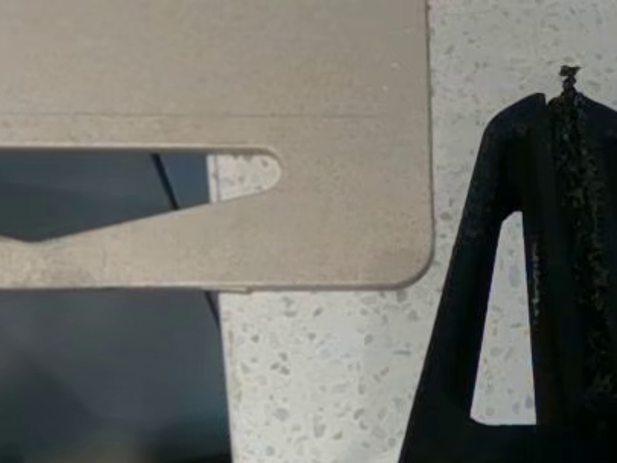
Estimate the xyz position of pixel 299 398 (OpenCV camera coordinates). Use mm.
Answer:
(-2, 50, 305)

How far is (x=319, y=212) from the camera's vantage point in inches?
12.82

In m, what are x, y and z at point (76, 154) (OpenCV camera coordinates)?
(-0.076, -0.026, 0.342)

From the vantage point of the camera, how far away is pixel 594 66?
34.8cm

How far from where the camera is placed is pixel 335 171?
331 millimetres

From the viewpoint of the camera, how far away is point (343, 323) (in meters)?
0.312

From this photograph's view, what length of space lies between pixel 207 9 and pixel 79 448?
671 millimetres

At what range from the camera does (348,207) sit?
12.82 inches

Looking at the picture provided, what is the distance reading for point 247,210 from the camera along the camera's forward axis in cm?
32.7

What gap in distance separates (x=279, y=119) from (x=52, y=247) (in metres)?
0.083

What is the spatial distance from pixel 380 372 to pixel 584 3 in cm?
16.3

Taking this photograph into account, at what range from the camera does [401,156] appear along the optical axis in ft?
1.093

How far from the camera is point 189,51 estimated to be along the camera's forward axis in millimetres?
355

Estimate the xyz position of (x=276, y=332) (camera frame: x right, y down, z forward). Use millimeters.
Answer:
(-9, 31, 313)

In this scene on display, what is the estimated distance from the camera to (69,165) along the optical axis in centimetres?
34.2
